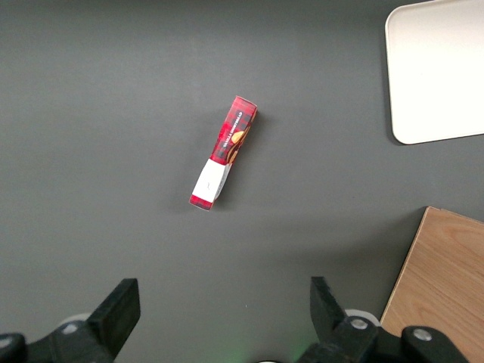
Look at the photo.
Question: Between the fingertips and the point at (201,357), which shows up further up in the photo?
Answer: the fingertips

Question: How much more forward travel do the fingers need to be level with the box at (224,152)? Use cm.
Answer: 38.2

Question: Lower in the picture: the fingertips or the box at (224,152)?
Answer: the fingertips

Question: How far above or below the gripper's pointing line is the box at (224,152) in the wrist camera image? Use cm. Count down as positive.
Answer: -5.0

